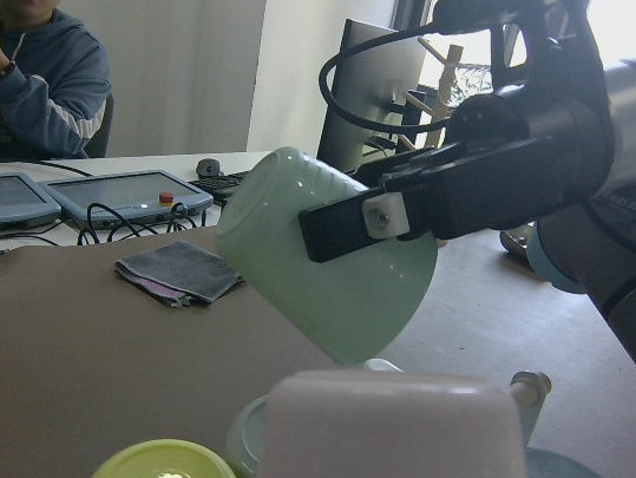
Along the optical axis, the surface at (85, 52) is offset behind the surface at (117, 476) by 1262 millimeters.
The surface at (614, 197) has a depth from the camera of 332 millimeters.
Taking depth into account, the surface at (289, 250) and the surface at (85, 52) are 1442 millimeters apart.
Looking through the camera, the surface at (289, 250) is about 264 millimeters away.
